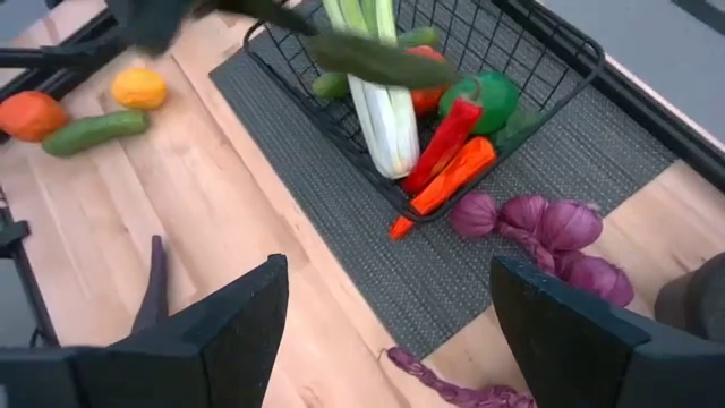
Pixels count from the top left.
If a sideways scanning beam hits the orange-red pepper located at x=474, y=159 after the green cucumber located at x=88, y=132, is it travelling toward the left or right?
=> Right
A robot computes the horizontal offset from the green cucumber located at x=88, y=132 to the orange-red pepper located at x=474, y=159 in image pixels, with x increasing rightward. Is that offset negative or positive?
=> Positive
